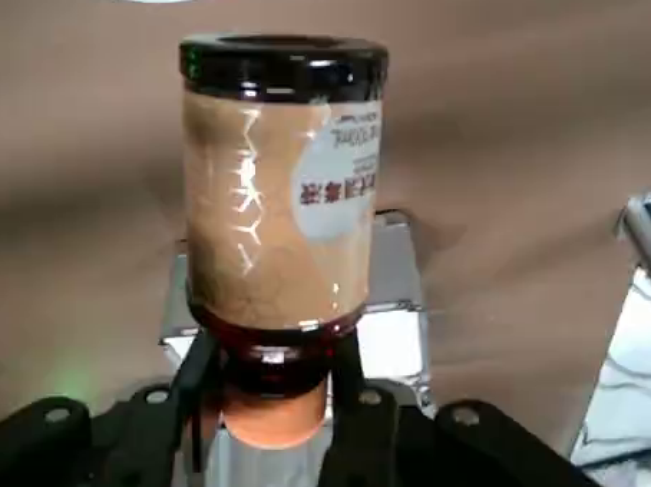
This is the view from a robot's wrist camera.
* **gripper opening for the tan label @ (260, 271):** 41 mm
